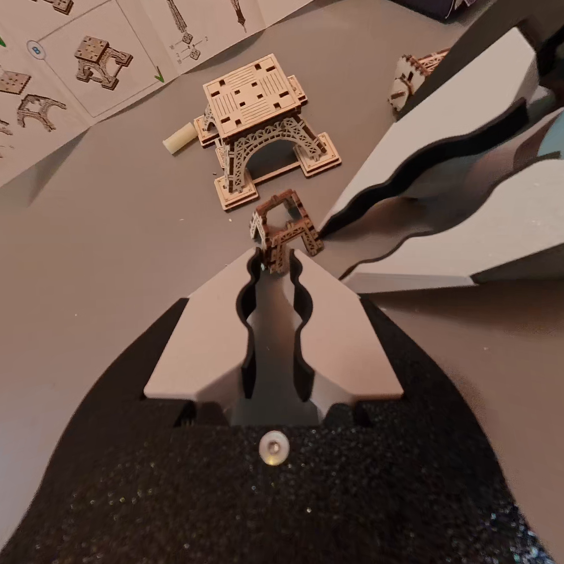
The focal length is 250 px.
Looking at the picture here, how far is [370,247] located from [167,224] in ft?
0.445

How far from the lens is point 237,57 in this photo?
0.200 m

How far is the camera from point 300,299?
10.6 cm

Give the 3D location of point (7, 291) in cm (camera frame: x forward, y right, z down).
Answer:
(17.6, -19.9, 0.7)

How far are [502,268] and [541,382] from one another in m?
0.084

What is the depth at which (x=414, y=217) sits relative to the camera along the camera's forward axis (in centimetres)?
14.9

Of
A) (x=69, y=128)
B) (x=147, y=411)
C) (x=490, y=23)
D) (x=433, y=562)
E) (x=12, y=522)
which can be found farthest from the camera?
(x=69, y=128)

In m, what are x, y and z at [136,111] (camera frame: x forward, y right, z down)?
(0.201, -0.121, -0.141)

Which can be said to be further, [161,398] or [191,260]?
[191,260]

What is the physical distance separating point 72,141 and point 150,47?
0.326 ft

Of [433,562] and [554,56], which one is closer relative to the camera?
[433,562]

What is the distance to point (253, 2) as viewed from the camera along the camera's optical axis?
190 millimetres

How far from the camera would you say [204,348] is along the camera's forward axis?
76 mm

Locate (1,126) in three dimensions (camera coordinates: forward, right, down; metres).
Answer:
(0.167, -0.196, -0.109)

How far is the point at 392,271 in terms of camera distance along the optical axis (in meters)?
0.106

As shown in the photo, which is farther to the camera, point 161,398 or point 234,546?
point 161,398

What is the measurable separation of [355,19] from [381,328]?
247mm

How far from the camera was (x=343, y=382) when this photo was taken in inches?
2.66

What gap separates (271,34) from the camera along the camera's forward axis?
7.90 inches

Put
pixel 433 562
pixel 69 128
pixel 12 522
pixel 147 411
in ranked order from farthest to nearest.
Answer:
1. pixel 69 128
2. pixel 12 522
3. pixel 147 411
4. pixel 433 562

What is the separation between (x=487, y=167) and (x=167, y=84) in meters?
0.245

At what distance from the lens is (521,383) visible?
12.3 cm
